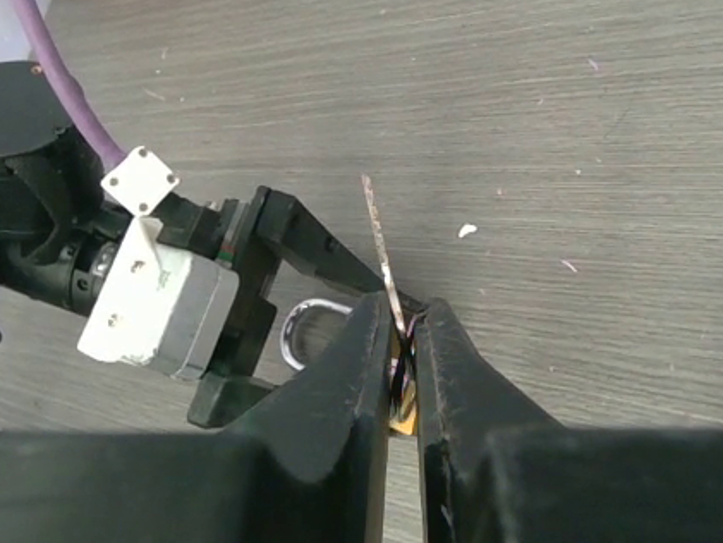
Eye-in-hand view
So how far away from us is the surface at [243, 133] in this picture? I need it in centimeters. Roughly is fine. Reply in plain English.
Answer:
Looking through the camera, the surface at [243, 133] is about 54 cm away.
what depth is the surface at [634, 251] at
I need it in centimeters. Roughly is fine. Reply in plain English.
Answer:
From the viewpoint of this photo, the surface at [634, 251] is 34 cm away.
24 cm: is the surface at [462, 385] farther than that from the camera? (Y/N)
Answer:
N
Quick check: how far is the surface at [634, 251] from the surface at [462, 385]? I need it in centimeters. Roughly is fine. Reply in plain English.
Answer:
From the surface at [634, 251] to the surface at [462, 385] it is 28 cm.
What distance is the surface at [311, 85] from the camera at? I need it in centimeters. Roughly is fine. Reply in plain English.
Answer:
The surface at [311, 85] lies at roughly 52 cm from the camera.
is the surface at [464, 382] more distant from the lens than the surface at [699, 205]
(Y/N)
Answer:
N
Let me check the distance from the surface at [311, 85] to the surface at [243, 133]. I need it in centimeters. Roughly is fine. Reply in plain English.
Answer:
A straight line from the surface at [311, 85] to the surface at [243, 133] would be 7 cm long.
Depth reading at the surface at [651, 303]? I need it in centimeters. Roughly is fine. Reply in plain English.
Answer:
Judging by eye, the surface at [651, 303] is 33 cm from the camera.
